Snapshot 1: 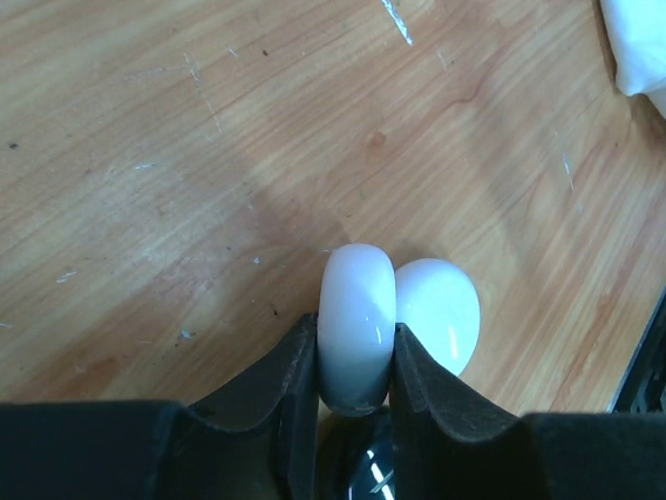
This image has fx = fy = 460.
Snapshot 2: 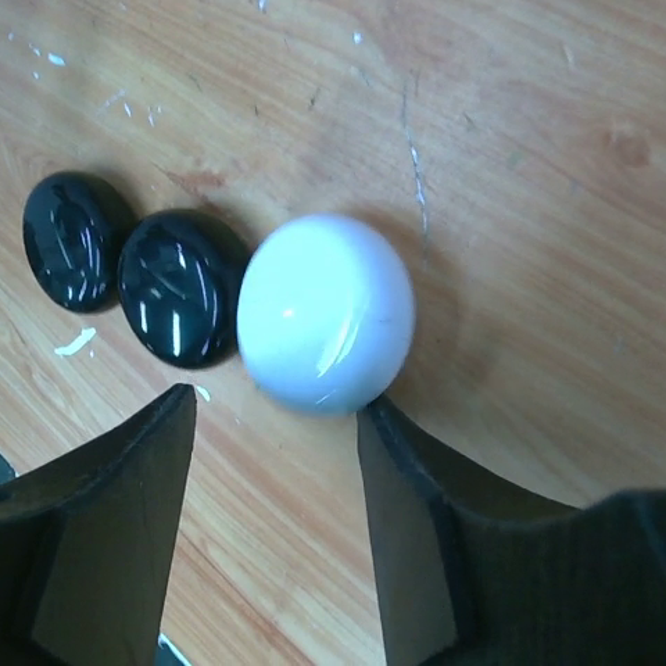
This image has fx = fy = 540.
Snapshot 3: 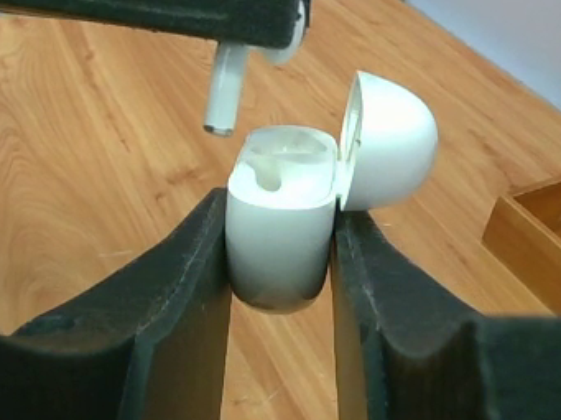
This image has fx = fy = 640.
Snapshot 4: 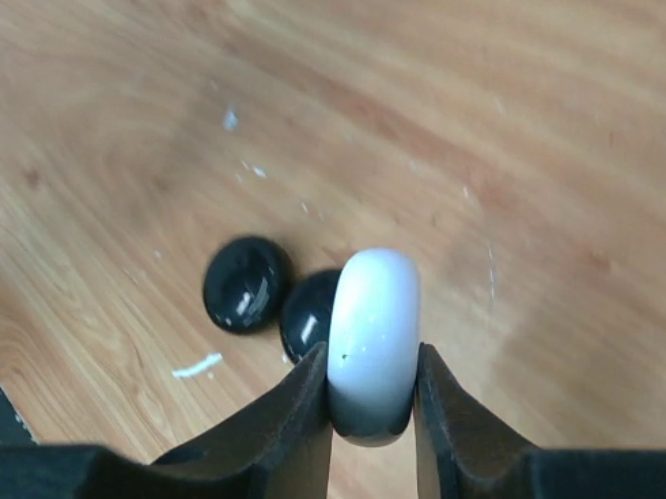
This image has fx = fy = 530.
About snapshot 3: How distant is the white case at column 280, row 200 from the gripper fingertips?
About 0.035 metres straight-line.
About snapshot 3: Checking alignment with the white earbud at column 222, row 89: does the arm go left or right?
Left, as far as I can tell.
